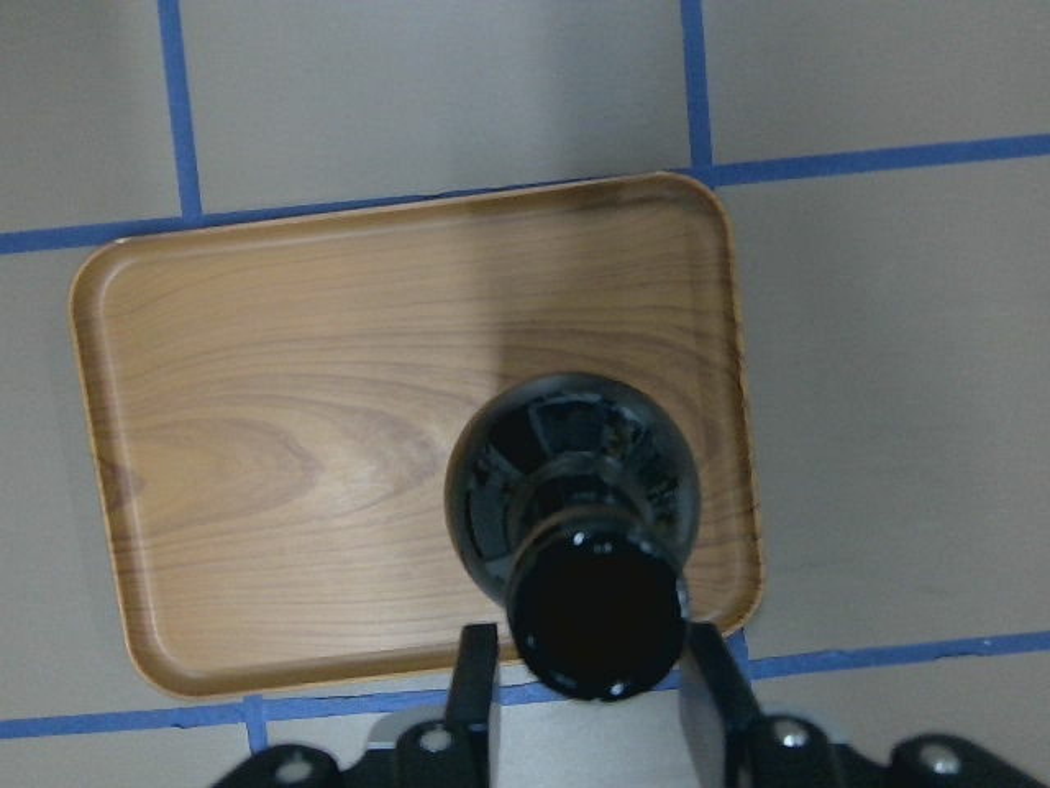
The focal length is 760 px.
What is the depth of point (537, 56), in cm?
35.3
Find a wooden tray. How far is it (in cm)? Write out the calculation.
Position in the image: (286, 373)
Edges: (392, 208), (449, 664)
Apparent size = √((449 - 392)² + (664 - 208)²) = 460 px
Actual size ≈ 22.3 cm
Distance = focal length · actual size / apparent size = 760 · 22.3 / 460 = 36.8 cm
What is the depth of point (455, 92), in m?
0.355
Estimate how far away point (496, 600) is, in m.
0.218
